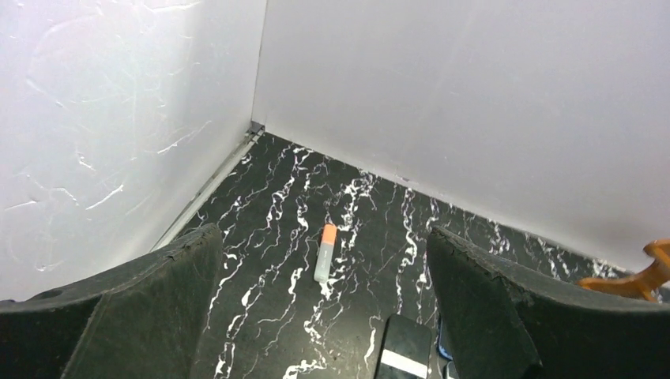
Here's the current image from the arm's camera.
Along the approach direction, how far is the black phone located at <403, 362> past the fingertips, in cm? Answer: 4 cm in the pointing direction.
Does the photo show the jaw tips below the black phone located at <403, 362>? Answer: No.
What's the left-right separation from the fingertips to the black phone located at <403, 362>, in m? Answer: 0.11 m to the right, roughly.
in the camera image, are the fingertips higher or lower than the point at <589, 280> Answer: The fingertips are higher in the camera image.
